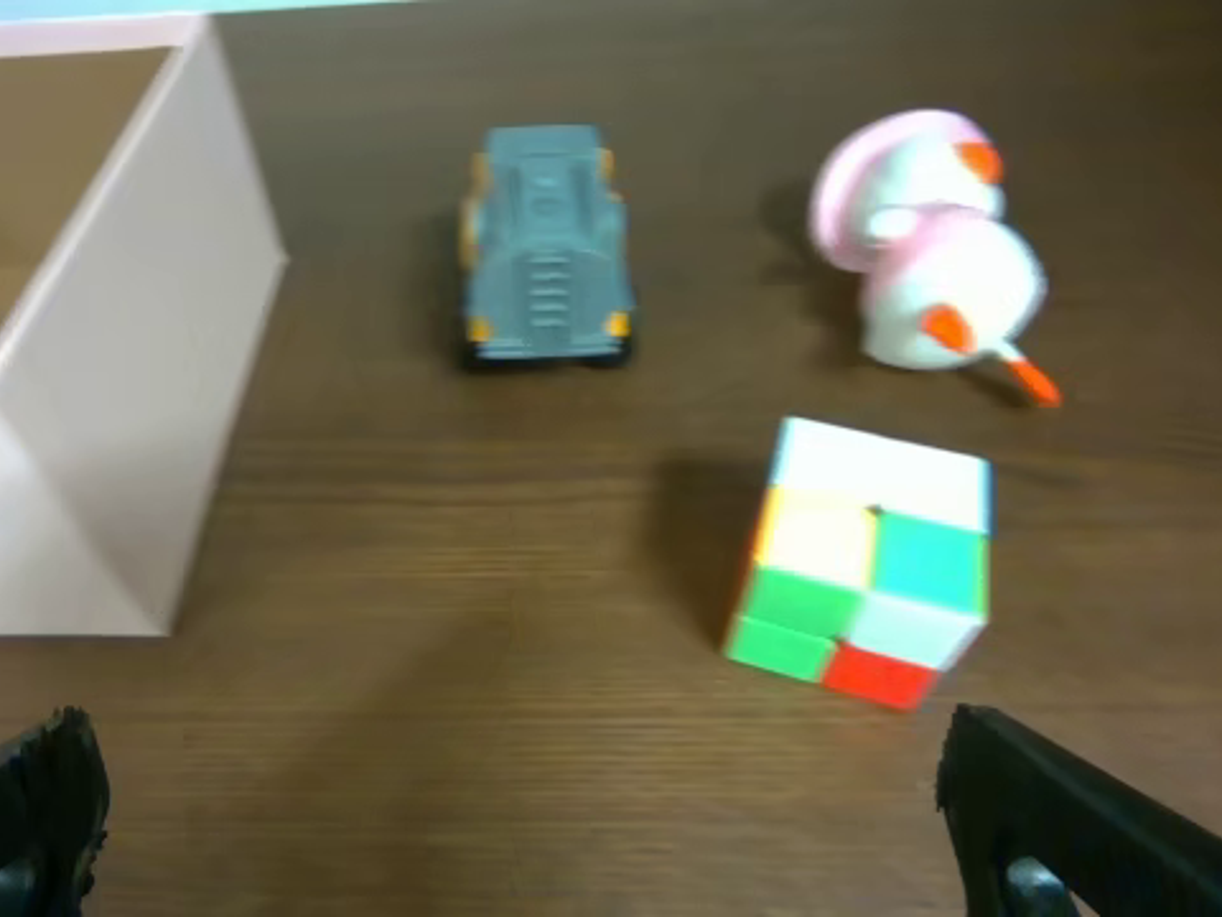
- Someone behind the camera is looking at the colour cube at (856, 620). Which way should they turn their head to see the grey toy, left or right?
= left
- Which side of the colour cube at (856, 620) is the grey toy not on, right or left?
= right
